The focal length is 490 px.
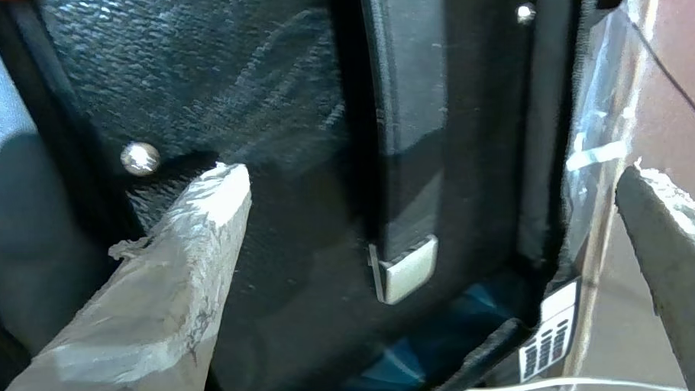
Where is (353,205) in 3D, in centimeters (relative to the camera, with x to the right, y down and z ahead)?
(0.3, 0.3, 16.8)

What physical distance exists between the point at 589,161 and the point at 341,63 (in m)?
0.398

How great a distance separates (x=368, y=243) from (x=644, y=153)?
38.7 centimetres

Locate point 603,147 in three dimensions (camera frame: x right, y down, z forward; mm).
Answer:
(250, -47, 458)

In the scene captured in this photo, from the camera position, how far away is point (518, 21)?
182 millimetres

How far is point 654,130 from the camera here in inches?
16.94

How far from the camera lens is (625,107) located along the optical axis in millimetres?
441

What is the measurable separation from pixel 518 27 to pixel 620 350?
0.540 metres

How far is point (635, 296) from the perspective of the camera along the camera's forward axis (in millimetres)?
524

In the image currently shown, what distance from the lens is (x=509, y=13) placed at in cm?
18.1

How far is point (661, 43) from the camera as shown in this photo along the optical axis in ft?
1.304

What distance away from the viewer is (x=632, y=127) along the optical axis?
44.6cm

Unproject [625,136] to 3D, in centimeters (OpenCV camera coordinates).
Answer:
(27.0, -5.8, 45.3)

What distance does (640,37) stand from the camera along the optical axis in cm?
40.9

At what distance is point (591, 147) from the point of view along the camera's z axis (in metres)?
0.454
